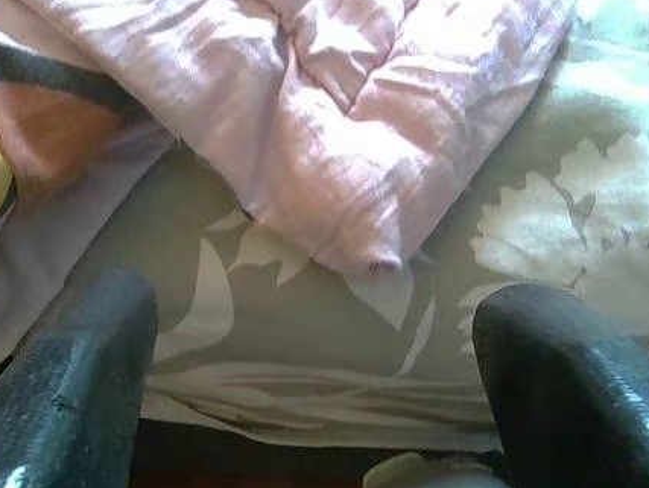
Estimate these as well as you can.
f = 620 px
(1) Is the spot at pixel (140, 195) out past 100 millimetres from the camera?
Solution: yes
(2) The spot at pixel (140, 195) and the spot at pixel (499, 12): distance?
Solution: about 136 millimetres
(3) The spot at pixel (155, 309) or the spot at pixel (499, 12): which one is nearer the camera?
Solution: the spot at pixel (155, 309)
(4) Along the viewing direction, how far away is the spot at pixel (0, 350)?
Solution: about 221 millimetres
